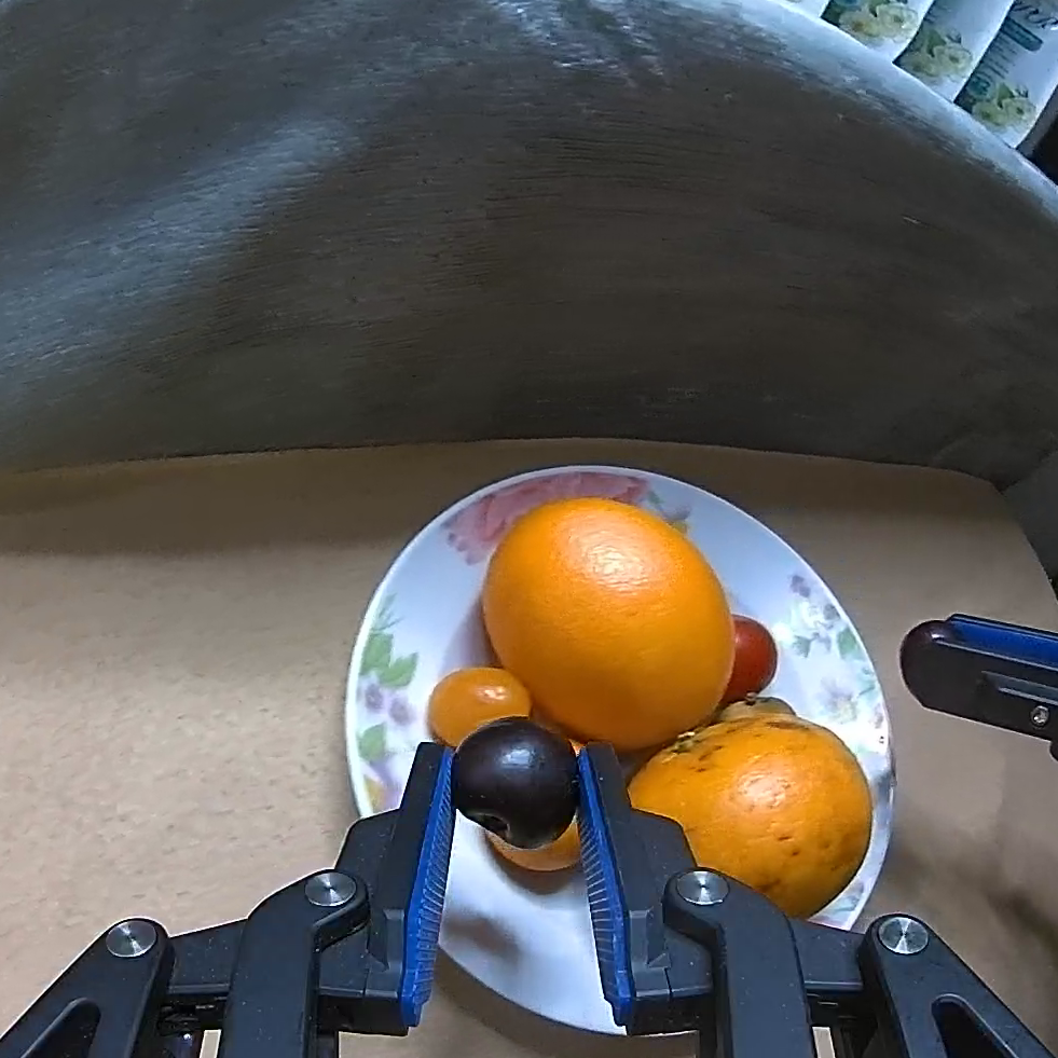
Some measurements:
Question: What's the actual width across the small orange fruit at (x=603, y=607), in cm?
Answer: ~6 cm

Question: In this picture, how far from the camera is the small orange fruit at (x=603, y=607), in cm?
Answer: ~16 cm

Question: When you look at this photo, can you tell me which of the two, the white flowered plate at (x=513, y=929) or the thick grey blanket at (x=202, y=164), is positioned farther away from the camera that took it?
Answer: the white flowered plate

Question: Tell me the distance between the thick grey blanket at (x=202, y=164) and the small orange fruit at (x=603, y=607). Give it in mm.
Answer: ~147 mm

